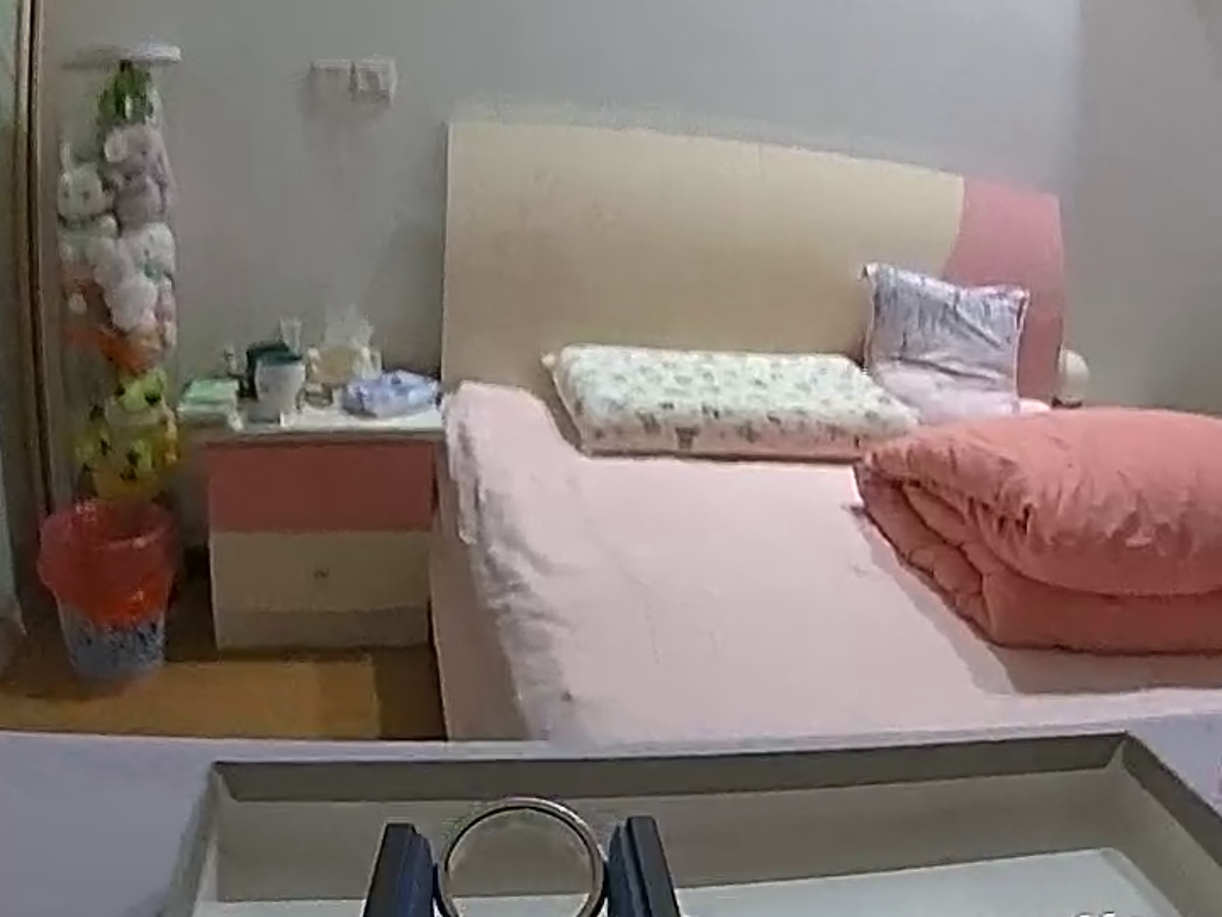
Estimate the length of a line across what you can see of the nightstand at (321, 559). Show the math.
True size ~ 45.8 cm
Edge pixels: (318, 409), (324, 645)
Apparent size = sqrt((324 - 318)**2 + (645 - 409)**2) = 236 px
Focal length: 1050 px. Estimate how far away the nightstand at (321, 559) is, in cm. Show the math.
Depth = focal length * true size / apparent size = 1050 * 45.8 / 236 = 203.8 cm
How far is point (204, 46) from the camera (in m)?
1.860
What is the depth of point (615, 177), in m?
2.022
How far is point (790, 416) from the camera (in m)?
1.796
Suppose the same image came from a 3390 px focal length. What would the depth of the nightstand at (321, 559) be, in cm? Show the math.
Depth = focal length * true size / apparent size = 3390 * 45.8 / 236 = 657.9 cm
